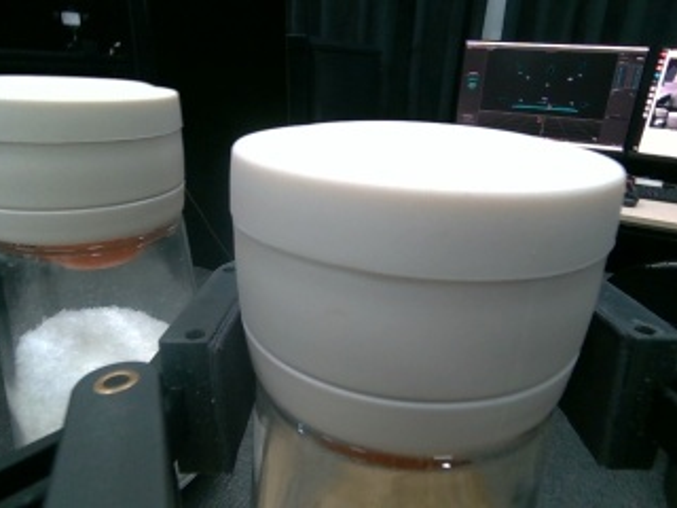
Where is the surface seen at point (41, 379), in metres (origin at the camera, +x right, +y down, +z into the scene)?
(-0.081, 0.034, 0.127)

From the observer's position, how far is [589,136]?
6.615 feet

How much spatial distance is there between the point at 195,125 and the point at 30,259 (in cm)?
120.5

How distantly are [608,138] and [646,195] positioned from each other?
0.36m

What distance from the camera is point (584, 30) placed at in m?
2.02

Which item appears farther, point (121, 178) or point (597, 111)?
point (597, 111)

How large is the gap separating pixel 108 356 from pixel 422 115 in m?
2.40

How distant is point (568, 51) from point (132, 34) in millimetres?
1741

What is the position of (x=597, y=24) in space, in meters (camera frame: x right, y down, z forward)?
(1.154, -1.023, 1.989)

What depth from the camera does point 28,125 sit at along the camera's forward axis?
0.10 meters

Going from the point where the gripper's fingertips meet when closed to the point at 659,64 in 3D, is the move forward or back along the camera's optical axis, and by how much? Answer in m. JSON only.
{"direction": "forward", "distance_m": 1.719}

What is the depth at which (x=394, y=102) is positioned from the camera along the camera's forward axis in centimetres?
237.2

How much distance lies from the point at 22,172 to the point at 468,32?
2.43 metres

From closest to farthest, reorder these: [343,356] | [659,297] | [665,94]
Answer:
[343,356]
[659,297]
[665,94]

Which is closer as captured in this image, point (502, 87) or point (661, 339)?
point (661, 339)

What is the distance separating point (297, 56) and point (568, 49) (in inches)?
49.93

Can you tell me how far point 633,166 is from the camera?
79.11 inches

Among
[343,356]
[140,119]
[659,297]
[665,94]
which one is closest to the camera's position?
[343,356]

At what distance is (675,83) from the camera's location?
1.82 meters

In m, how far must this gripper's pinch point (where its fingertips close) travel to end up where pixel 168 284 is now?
0.07

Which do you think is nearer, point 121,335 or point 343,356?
point 343,356

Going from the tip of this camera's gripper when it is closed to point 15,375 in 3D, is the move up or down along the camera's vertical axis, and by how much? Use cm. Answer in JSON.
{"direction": "down", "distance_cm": 2.5}

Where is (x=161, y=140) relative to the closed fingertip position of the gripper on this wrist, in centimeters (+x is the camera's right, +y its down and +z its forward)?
(-5.9, -3.8, 0.9)

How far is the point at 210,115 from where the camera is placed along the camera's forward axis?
1.25 metres

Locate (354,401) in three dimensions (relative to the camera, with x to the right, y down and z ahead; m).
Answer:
(0.002, 0.018, 0.056)

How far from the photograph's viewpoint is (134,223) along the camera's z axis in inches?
4.76

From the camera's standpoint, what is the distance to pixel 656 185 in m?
1.90
